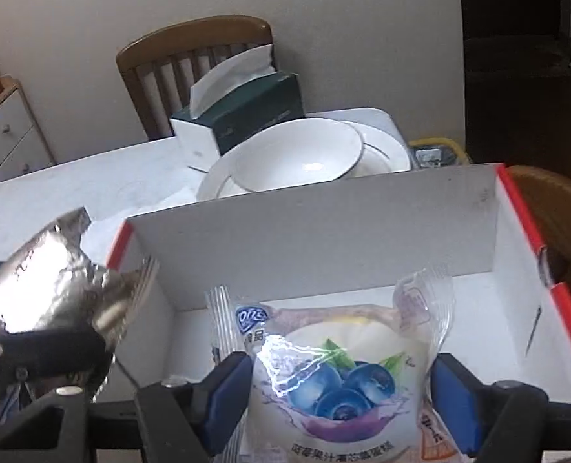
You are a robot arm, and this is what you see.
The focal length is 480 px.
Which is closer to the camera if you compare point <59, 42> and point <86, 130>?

Point <59, 42>

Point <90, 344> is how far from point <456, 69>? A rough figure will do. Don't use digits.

Four feet

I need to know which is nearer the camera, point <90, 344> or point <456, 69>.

Point <90, 344>

